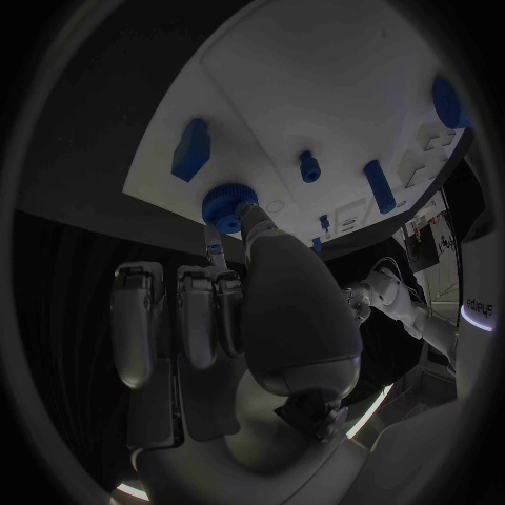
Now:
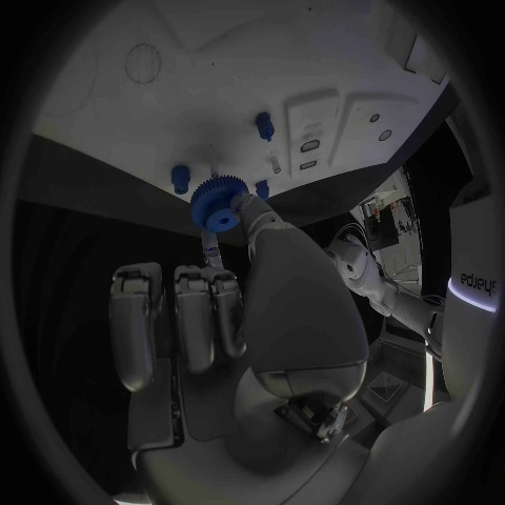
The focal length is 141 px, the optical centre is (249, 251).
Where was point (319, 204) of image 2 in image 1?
[357, 241]
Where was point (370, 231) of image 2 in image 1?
[411, 252]
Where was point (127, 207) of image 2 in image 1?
[226, 253]
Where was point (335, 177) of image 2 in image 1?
[368, 226]
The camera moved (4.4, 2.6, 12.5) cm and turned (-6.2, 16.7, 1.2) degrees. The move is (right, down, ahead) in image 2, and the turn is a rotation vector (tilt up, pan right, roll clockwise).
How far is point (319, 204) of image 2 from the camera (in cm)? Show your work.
In image 1: (357, 241)
Lens distortion: too large to triangulate
Estimated depth: about 38.9 cm
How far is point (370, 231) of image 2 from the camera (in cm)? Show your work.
In image 1: (411, 252)
Lens distortion: too large to triangulate
Estimated depth: about 123.6 cm
